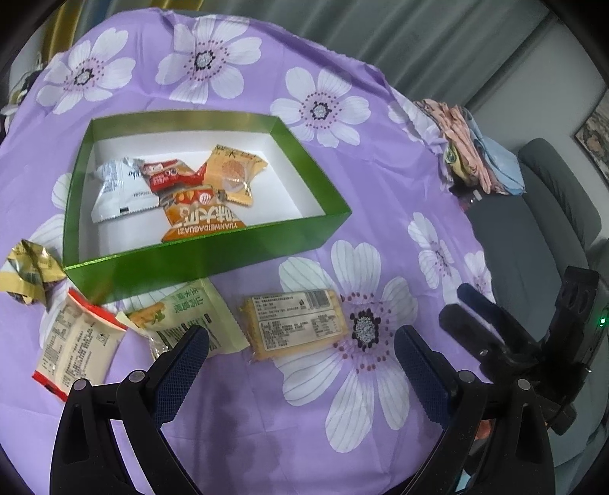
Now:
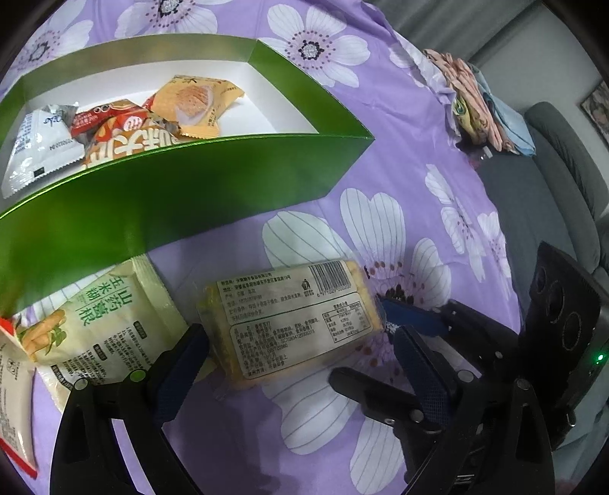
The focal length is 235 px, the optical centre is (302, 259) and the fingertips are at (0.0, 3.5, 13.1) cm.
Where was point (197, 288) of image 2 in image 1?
[240, 299]
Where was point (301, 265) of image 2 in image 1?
[300, 291]
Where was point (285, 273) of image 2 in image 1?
[290, 295]
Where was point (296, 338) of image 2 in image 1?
[294, 331]
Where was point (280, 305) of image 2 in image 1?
[286, 313]
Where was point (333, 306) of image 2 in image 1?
[318, 316]
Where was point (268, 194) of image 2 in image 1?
[284, 247]
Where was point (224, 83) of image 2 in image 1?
[254, 158]
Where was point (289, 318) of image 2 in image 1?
[291, 320]
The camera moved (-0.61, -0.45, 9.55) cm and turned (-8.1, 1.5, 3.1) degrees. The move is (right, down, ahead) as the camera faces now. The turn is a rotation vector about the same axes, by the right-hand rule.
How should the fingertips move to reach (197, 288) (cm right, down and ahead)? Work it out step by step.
Same point in image 1: (240, 299)
Lens distortion: too large to triangulate
Depth ≈ 11.8 cm
Right of the camera ≈ -5.7 cm
Down from the camera ≈ 1.6 cm
Offset = (right, down, depth) − fingertips = (-5.7, 1.6, 11.8) − (0.0, 3.5, 13.1) = (-5.7, -1.9, -1.3) cm
Between the fingers? no
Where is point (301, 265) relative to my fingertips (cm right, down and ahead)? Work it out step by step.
Same point in image 1: (300, 291)
Lens distortion: small
Corrected for the turn = (300, 291) rotated by (8.1, -1.5, -3.1) degrees = (295, 258)
Parallax in y = 258 − 265 = -7 px, too small to triangulate
Depth ≈ 13.7 cm
Right of the camera = (x − centre x) × depth / focal length = (301 − 302) × 13.7 / 235 = -0.1 cm
Down from the camera = (y − centre y) × depth / focal length = (265 − 259) × 13.7 / 235 = 0.3 cm
Offset = (right, down, depth) − fingertips = (-0.1, 0.3, 13.7) − (0.0, 3.5, 13.1) = (-0.1, -3.2, 0.6) cm
Between the fingers? no
